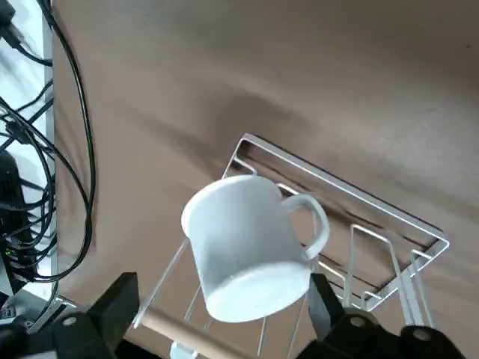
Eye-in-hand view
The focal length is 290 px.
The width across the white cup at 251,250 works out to 9.0 cm.
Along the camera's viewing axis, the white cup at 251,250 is 15.8 cm out.
